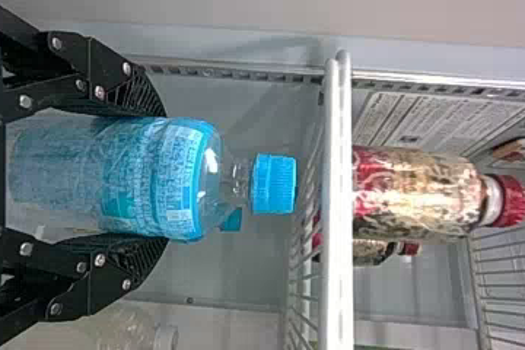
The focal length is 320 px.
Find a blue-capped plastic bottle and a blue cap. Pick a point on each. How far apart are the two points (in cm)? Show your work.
Blue-capped plastic bottle: pixel (134, 175), depth ~ 14.8 cm
Blue cap: pixel (274, 171), depth ~ 16.7 cm
Difference in the image plane ~ 6.6 cm
Depth difference = 16.7 - 14.8 = 1.9 cm
Total distance = sqrt(difference in the image plane**2 + depth difference**2) = sqrt(6.6**2 + 1.9**2) = 6.9 cm
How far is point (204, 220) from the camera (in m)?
0.160
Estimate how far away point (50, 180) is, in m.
0.153
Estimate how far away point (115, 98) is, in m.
0.145
